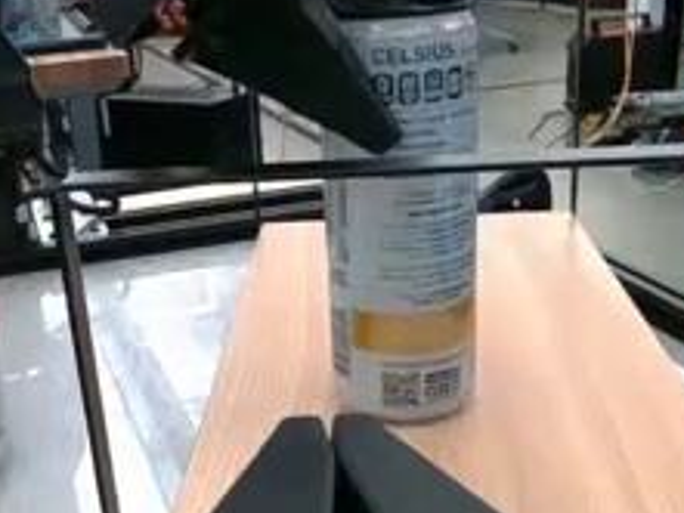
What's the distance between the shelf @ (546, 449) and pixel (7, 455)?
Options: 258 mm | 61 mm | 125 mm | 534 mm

258 mm

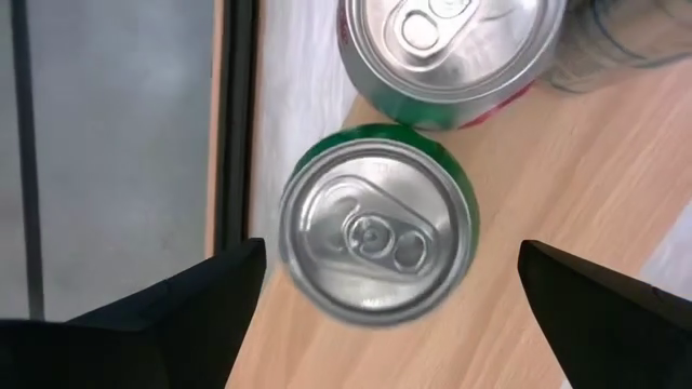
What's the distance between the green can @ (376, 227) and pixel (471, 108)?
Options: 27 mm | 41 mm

41 mm

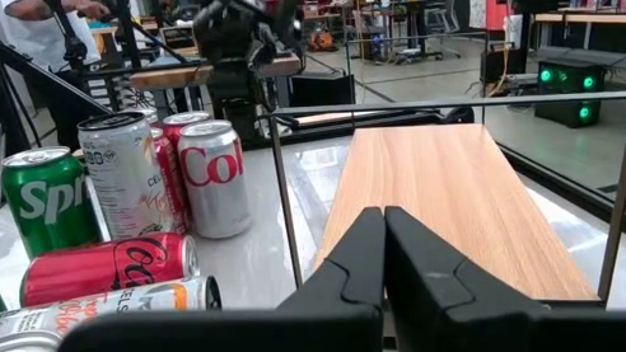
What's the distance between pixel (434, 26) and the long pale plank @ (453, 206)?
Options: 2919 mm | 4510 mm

4510 mm

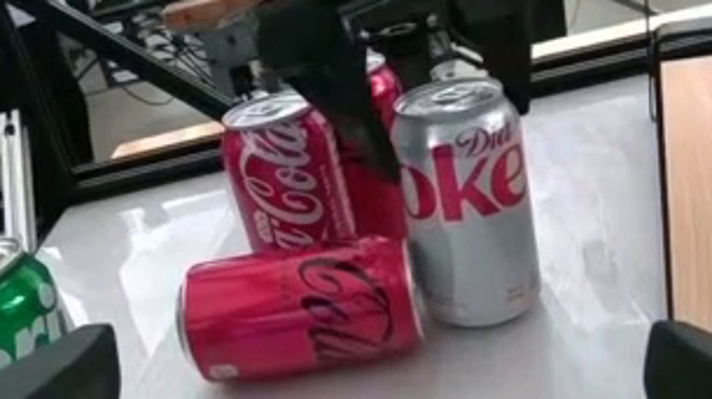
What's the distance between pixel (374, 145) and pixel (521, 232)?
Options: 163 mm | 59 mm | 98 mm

98 mm

